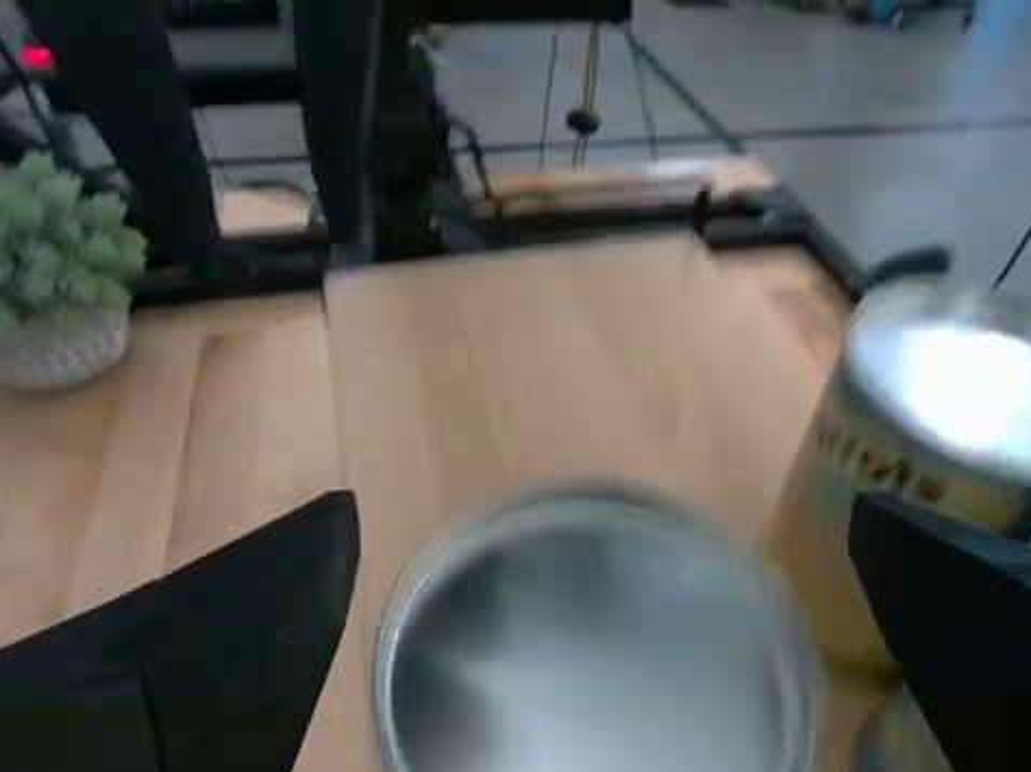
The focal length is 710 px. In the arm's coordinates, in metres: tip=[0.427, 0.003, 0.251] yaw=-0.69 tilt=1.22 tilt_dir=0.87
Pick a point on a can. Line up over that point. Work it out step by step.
Can: pixel (992, 405)
Where the gripper would land: below the picture
Error right in the picture ≈ 0.091 m
Error up in the picture ≈ 0.050 m
Picture right, in the arm's axes = (cos(yaw), sin(yaw)) = (cos(-0.69), sin(-0.69)) = (0.771, -0.637)
Picture up, in the arm's axes = (-sin(yaw), cos(yaw)) = (0.637, 0.771)
Move = error right × picture right + error up × picture up = 0.091 × (0.771, -0.637) + 0.050 × (0.637, 0.771) = (0.102, -0.019) m
Target = tip + move = (0.427, 0.003) + (0.102, -0.019) = (0.529, -0.016) m
Length of the move = √(0.102² + (-0.019)²) = 0.104 m
Lined up before the move (within 0.02 m)? 0.104 ≥ 0.02, so no
